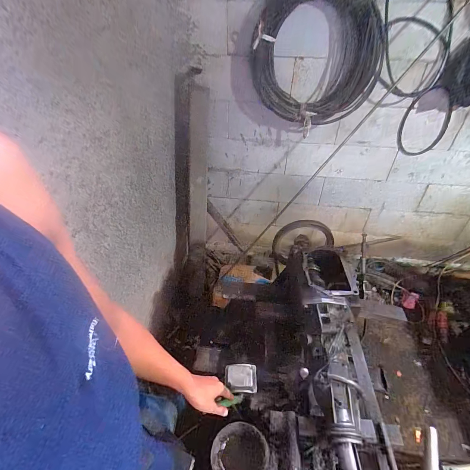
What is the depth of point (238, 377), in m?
0.71
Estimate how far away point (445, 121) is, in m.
1.29
